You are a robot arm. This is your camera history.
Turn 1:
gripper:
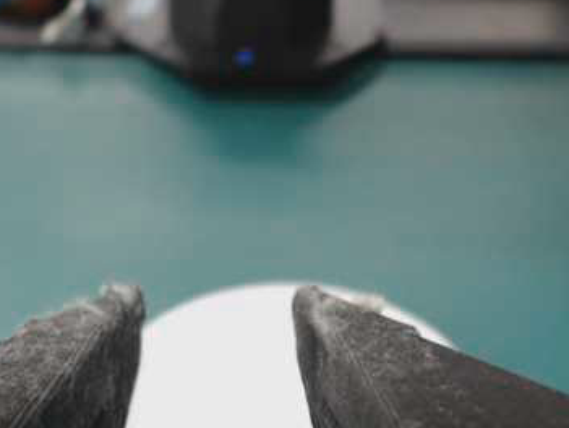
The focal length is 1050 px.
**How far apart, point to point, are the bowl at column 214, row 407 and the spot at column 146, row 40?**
0.385 meters

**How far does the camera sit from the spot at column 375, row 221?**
0.634 meters

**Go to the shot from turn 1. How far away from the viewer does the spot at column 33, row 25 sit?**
0.822 meters

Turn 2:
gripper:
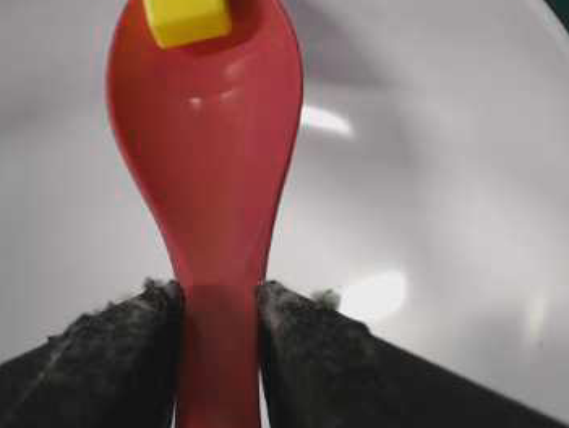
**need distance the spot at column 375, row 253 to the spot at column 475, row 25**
0.058 meters

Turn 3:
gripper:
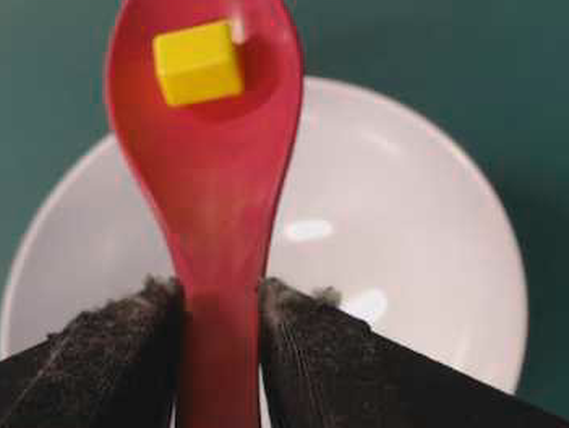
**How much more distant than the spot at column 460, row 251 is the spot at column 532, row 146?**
0.057 meters

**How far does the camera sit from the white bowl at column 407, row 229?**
0.349 meters

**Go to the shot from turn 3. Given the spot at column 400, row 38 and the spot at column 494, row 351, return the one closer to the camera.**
the spot at column 494, row 351

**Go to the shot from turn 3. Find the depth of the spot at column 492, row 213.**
0.306 meters

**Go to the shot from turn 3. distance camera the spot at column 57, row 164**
0.415 meters

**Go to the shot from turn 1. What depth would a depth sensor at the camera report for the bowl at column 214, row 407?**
0.456 meters

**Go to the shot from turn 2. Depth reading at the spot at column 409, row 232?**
0.239 meters

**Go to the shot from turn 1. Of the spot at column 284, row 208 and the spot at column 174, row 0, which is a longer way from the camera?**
the spot at column 174, row 0

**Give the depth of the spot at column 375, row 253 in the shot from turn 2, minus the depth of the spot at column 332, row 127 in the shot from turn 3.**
-0.109 meters

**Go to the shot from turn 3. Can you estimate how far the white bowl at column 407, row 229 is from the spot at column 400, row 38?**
0.097 meters

